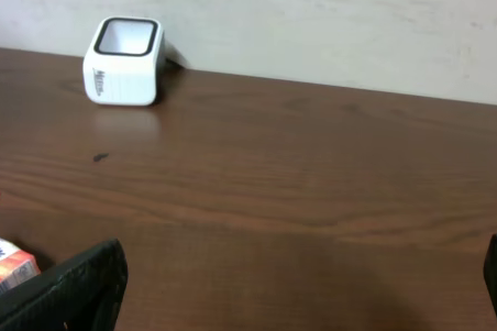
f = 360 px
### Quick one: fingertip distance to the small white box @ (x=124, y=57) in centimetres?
Approximately 44.2 cm.

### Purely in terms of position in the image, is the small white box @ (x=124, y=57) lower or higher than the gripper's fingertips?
Higher.

